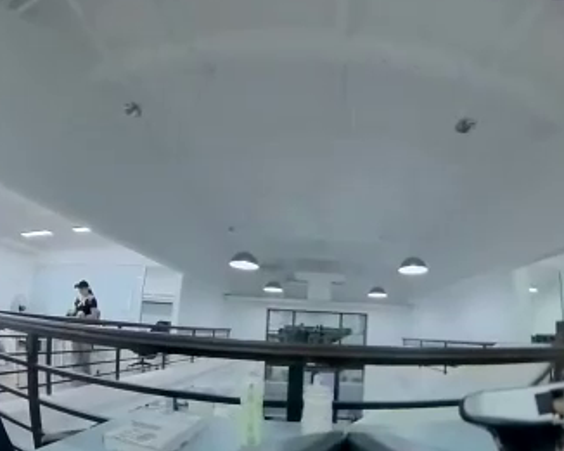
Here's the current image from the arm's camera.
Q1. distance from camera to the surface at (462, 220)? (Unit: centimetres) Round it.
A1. 412 centimetres

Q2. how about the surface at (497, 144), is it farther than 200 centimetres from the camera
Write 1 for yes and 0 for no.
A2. 1

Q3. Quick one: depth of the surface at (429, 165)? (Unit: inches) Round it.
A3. 133 inches

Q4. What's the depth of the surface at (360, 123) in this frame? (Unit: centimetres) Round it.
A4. 314 centimetres

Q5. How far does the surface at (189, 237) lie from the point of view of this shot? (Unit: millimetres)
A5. 5246 millimetres

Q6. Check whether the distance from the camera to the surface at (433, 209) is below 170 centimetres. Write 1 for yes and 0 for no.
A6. 0

